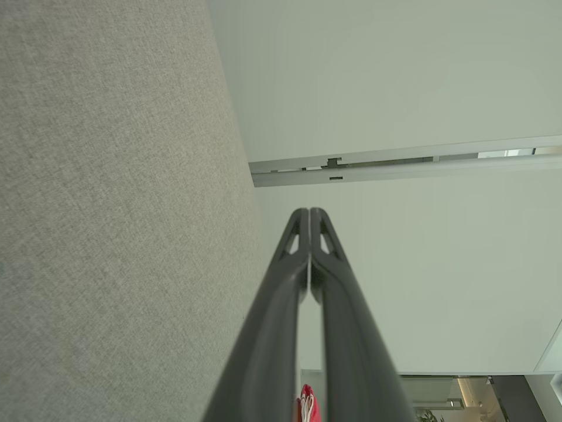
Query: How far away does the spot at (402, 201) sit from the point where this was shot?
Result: Its depth is about 75.2 centimeters.
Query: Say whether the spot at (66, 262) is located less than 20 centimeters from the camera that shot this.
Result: yes
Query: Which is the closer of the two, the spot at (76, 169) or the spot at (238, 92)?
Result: The closer one is the spot at (76, 169).
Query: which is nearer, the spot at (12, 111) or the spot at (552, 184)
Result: It's the spot at (12, 111).
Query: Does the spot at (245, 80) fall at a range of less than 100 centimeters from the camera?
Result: yes
